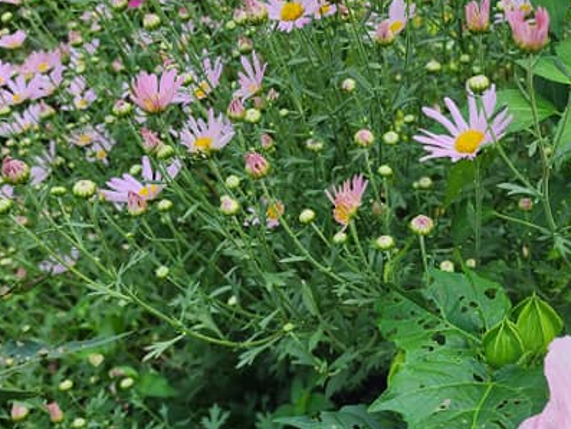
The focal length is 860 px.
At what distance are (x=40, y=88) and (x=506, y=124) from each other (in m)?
0.93

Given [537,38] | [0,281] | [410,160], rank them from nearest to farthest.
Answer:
[537,38], [410,160], [0,281]

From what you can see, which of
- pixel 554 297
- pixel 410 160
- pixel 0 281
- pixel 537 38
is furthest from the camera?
pixel 0 281

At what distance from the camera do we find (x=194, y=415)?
1327 mm

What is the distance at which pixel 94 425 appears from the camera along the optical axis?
1231 millimetres

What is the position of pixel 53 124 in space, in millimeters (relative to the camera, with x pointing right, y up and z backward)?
(-393, 151, -1580)

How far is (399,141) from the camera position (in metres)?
1.08

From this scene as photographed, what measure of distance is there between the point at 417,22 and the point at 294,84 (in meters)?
0.24

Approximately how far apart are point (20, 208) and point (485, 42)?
812 mm

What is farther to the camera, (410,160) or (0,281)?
(0,281)

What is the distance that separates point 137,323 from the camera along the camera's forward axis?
5.01ft

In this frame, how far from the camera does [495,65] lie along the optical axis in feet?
4.17

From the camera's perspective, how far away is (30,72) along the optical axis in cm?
160

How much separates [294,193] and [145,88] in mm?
268

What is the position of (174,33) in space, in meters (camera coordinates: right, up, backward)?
(-0.15, 0.25, -1.29)

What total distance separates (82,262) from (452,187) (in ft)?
2.81

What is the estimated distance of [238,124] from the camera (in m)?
1.13

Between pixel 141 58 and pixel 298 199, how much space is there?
533 mm

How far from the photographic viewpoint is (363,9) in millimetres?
1213

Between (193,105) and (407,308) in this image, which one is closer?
(407,308)

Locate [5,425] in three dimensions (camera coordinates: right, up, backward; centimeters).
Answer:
(-42, -32, -136)

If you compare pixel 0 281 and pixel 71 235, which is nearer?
pixel 71 235

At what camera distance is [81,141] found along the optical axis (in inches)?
57.5
